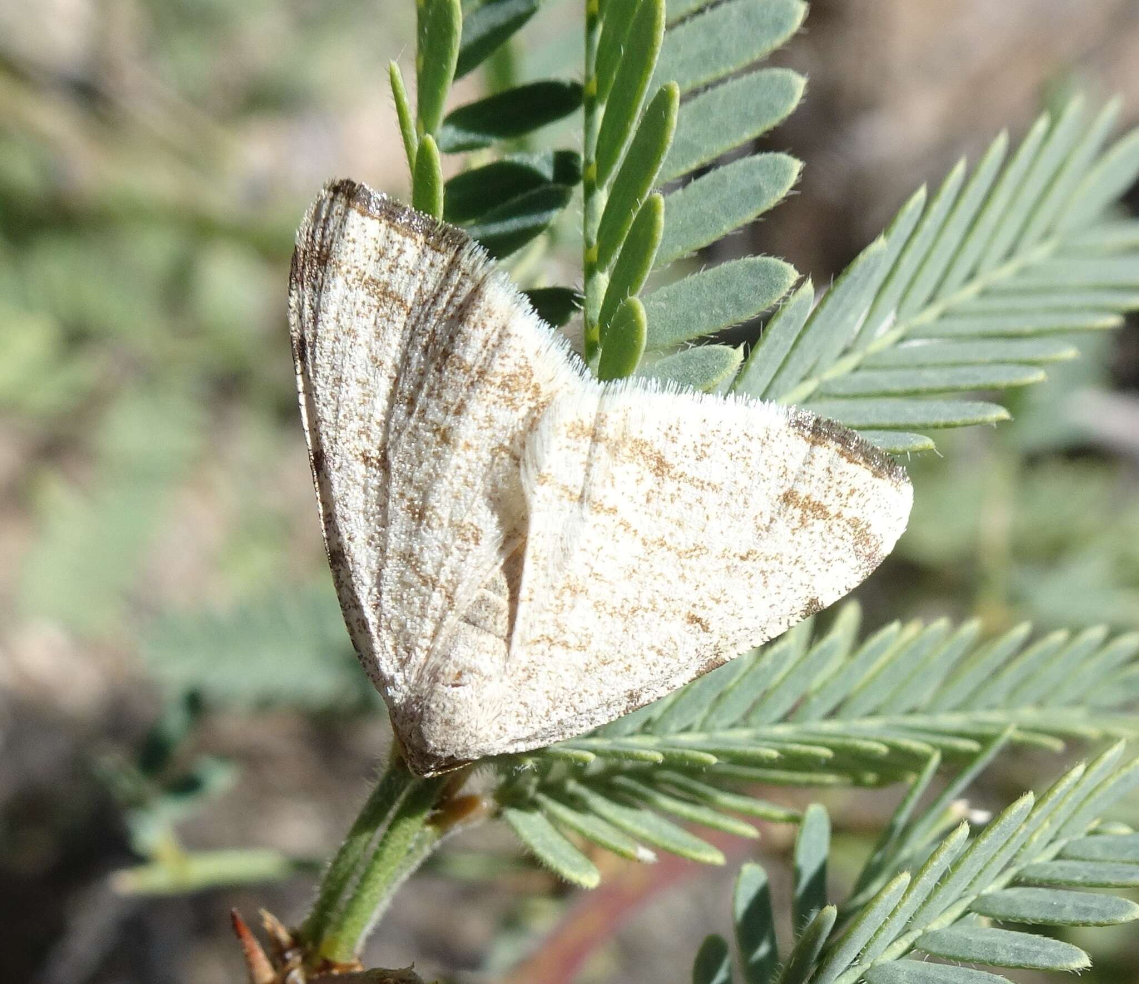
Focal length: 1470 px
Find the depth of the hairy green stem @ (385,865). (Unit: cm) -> 4.5 centimeters
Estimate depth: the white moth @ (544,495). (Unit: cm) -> 4.6 centimeters
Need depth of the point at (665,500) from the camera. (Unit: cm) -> 4.6 centimeters
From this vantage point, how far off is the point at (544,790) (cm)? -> 4.8 centimeters
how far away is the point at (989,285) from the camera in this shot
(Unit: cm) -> 5.4 centimeters
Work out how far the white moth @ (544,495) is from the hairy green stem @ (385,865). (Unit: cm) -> 1.2 centimeters
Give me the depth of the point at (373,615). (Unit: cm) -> 4.7 centimeters
